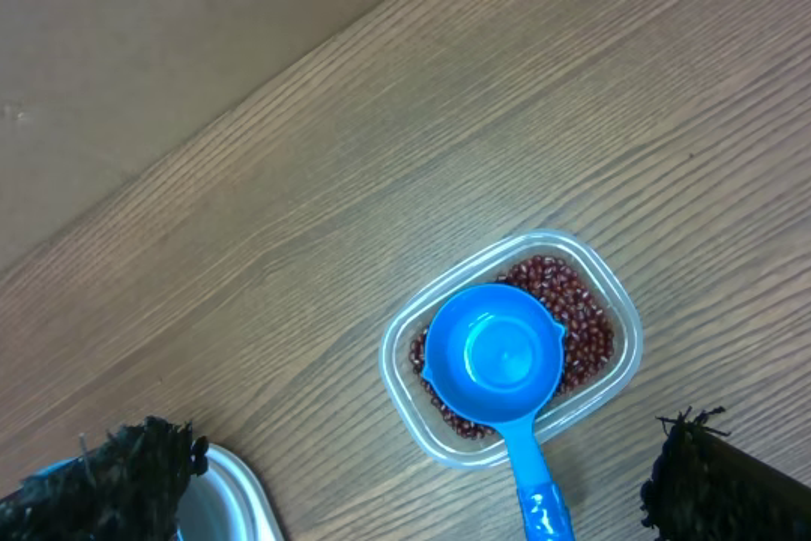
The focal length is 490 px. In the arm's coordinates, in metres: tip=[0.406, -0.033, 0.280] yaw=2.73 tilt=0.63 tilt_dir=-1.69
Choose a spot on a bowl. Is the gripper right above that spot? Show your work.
Bowl: pixel (460, 453)
Spot straight below the gripper: (503, 382)
Error right in the picture ~ -0.026 m
Error up in the picture ~ -0.042 m
Picture right, in the arm's axes = (cos(yaw), sin(yaw)) = (cos(2.73), sin(2.73)) = (-0.916, 0.400)
Picture up, in the arm's axes = (-sin(yaw), cos(yaw)) = (-0.400, -0.916)
Move = error right * picture right + error up * picture up = -0.026 * (-0.916, 0.400) + (-0.042) * (-0.400, -0.916) = (0.041, 0.028) m
New position = tip + move = (0.406, -0.033) + (0.041, 0.028) = (0.447, -0.005) m
Distance to move = sqrt(0.041**2 + 0.028**2) = 0.050 m
Lined up (within 0.02 m)? 0.050 >= 0.02, so no
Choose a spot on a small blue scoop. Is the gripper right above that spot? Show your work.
Small blue scoop: pixel (494, 340)
Spot straight below the gripper: (503, 382)
Error right in the picture ~ -0.005 m
Error up in the picture ~ 0.027 m
Picture right, in the arm's axes = (cos(yaw), sin(yaw)) = (cos(2.73), sin(2.73)) = (-0.916, 0.400)
Picture up, in the arm's axes = (-sin(yaw), cos(yaw)) = (-0.400, -0.916)
Move = error right * picture right + error up * picture up = -0.005 * (-0.916, 0.400) + 0.027 * (-0.400, -0.916) = (-0.006, -0.027) m
New position = tip + move = (0.406, -0.033) + (-0.006, -0.027) = (0.400, -0.060) m
Distance to move = sqrt((-0.006)**2 + (-0.027)**2) = 0.028 m
Lined up (within 0.02 m)? 0.028 >= 0.02, so no
